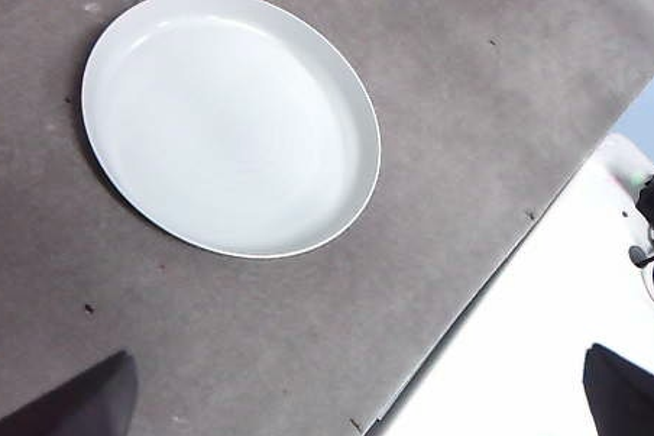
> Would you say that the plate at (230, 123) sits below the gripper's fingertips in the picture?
no
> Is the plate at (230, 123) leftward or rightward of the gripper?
left
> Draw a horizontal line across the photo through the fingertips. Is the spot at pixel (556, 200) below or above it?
above
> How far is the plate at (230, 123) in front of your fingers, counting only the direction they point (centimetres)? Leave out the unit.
30.5
